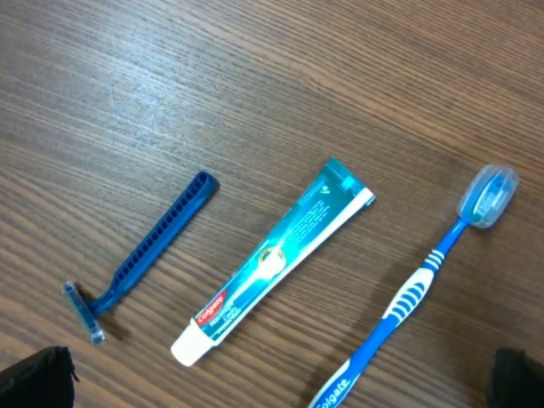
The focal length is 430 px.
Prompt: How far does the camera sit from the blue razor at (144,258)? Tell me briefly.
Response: The depth is 25.5 centimeters.

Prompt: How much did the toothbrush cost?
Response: I can't tell the toothbrush's price from the photo.

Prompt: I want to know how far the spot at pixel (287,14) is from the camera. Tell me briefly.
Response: Approximately 26.0 centimeters.

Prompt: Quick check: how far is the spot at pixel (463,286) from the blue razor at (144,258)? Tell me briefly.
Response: About 19.0 centimeters, straight-line.

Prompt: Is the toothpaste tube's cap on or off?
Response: The cap is on.

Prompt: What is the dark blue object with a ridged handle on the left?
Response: It is a disposable razor.

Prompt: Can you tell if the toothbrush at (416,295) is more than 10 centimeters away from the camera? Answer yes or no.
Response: Yes.

